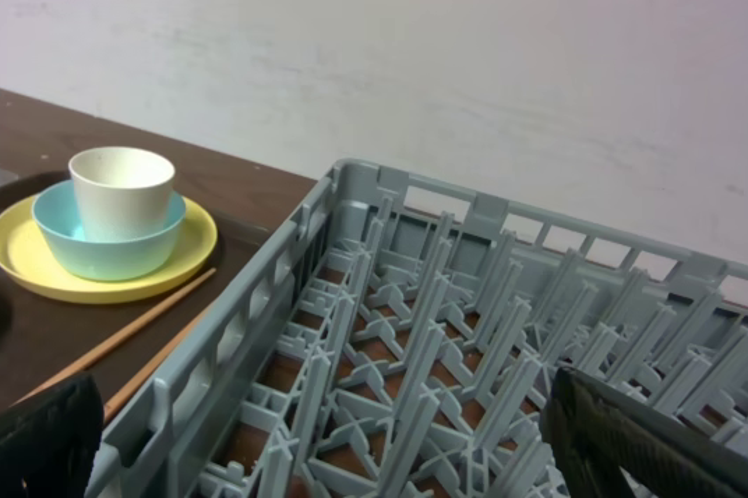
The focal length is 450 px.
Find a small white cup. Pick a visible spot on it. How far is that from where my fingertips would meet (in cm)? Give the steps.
Where the fingertips would meet: at (314, 411), depth: about 9.5 cm
Small white cup: at (122, 176), depth: about 37.3 cm
Ahead = object depth - fingertip depth = 37.3 - 9.5 = 27.8 cm
Right of the fingertips: about -15.9 cm
Down from the fingertips: about -9.2 cm
Distance = sqrt(ahead^2 + right^2 + down^2) = sqrt(27.8^2 + (-15.9)^2 + (-9.2)^2) = 33.3 cm
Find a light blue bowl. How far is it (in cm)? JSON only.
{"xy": [113, 261], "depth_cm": 34.8}
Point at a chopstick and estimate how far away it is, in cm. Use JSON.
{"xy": [113, 342], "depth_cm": 31.0}
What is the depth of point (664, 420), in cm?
6.9
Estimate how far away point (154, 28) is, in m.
0.616
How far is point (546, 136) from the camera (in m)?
0.521
